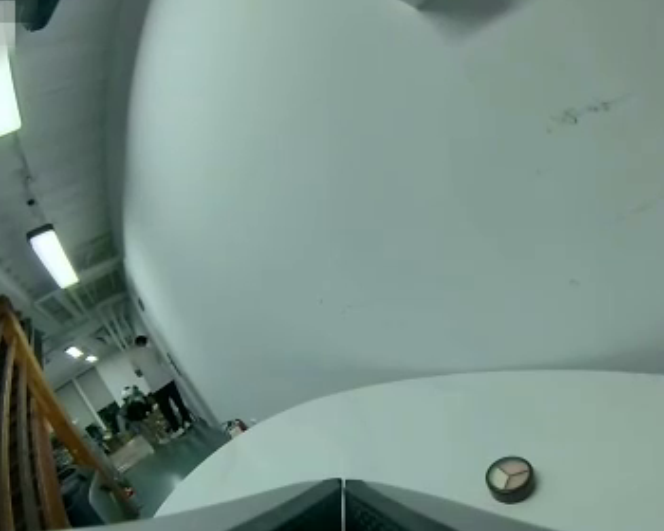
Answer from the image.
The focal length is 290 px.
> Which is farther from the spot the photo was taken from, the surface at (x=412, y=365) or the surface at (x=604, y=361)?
surface at (x=412, y=365)
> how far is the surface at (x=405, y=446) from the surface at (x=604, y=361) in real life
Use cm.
31.6
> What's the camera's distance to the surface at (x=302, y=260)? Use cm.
69.2
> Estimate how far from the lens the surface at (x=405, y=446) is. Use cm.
34.7
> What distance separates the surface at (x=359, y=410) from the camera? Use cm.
51.0
